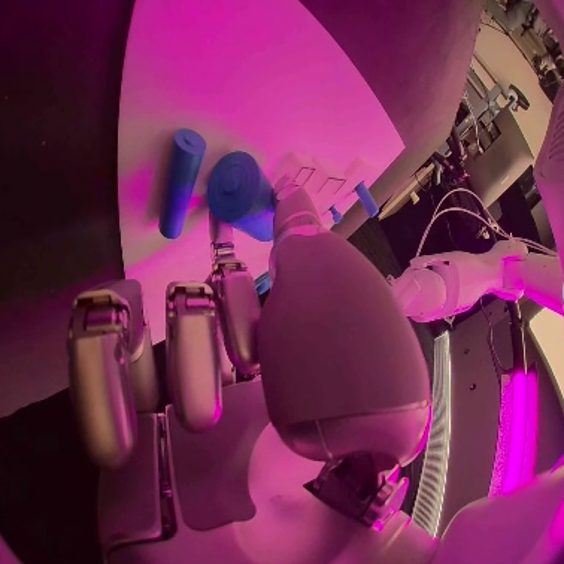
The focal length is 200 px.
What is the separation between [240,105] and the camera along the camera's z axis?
78mm

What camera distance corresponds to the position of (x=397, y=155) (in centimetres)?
29.6

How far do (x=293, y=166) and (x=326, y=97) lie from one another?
45mm

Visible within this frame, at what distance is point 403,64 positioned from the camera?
0.111 meters

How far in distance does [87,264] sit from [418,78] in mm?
315

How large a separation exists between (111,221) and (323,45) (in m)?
0.134

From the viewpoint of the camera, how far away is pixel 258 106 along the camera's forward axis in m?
0.084

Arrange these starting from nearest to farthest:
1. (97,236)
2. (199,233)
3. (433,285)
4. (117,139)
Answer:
(117,139), (97,236), (199,233), (433,285)

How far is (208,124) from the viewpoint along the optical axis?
0.076 meters

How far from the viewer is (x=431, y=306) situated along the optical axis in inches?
13.47

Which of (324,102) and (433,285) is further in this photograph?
(433,285)

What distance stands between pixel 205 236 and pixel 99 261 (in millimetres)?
81

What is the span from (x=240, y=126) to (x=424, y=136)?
42.5 centimetres

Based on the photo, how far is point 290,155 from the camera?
0.132 meters

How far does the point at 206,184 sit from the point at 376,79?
0.463ft

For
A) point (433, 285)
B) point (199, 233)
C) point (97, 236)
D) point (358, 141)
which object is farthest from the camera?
point (433, 285)

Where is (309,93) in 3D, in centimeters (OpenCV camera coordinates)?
(1.7, -8.6, 9.4)

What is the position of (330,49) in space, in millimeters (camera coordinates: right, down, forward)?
(28, -96, 75)

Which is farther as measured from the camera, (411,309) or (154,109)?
(411,309)

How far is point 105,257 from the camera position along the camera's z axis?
0.315ft

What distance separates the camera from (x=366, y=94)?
12.0cm

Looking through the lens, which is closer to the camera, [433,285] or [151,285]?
[151,285]

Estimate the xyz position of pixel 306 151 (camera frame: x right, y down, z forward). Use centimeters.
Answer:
(2.0, -8.0, 14.0)
